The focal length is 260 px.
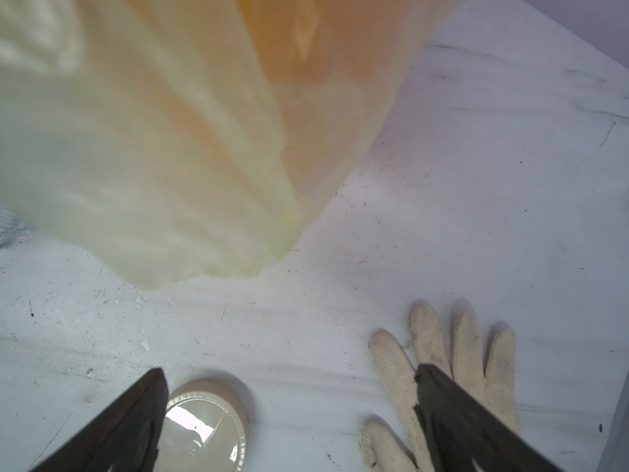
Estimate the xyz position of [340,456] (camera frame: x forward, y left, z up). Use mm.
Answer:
(231, -21, -174)

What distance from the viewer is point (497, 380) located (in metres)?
0.256

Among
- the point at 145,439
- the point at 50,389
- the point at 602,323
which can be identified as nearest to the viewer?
the point at 145,439

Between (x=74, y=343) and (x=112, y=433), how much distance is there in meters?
0.211

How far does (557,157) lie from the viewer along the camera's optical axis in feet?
1.029

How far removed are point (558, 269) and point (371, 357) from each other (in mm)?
212

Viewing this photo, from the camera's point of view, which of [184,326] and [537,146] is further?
[537,146]

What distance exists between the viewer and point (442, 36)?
313 mm

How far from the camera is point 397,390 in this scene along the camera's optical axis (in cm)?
24.2

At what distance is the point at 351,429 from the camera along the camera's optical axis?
0.236 meters

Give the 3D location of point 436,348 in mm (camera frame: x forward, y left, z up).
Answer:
(253, -108, -94)

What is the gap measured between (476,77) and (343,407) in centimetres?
35.1

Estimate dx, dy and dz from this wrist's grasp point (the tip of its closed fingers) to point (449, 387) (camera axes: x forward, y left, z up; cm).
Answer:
(-1.1, -4.9, 0.6)

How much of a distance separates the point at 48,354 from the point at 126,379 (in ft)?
0.220

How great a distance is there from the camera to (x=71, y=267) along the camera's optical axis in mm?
213

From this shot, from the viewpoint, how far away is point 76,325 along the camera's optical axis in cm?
20.8

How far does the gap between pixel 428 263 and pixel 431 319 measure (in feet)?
0.162

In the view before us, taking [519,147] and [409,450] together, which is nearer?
[409,450]

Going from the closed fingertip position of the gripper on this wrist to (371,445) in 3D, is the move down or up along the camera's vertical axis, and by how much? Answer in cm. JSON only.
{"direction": "down", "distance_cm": 11.5}

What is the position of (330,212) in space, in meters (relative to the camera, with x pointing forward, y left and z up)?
(0.261, -0.014, 0.022)

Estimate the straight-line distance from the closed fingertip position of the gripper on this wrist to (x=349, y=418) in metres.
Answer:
0.176

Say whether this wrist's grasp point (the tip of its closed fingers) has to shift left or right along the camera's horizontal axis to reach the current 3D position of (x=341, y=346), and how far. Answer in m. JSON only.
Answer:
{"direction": "right", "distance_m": 0.032}

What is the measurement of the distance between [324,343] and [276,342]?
4.3 centimetres

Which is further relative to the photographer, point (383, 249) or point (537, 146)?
point (537, 146)

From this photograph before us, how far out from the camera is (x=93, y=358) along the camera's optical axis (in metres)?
0.207

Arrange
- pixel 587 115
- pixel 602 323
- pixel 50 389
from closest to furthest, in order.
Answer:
1. pixel 50 389
2. pixel 602 323
3. pixel 587 115

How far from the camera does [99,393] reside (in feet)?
0.670
